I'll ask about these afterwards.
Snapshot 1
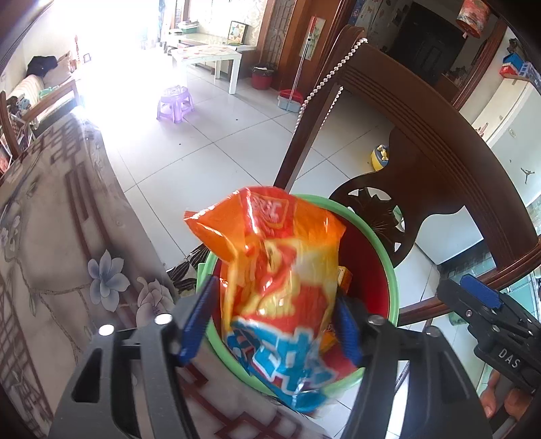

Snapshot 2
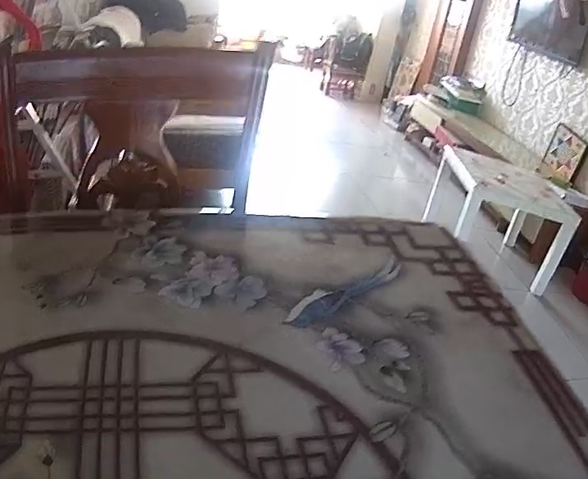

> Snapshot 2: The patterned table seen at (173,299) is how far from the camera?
about 47.9 cm
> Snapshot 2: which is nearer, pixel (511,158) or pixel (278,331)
pixel (278,331)
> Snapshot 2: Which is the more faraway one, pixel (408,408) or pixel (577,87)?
pixel (577,87)
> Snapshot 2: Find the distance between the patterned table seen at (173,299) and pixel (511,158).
about 274.4 cm
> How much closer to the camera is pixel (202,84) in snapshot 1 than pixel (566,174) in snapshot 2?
94.6 cm
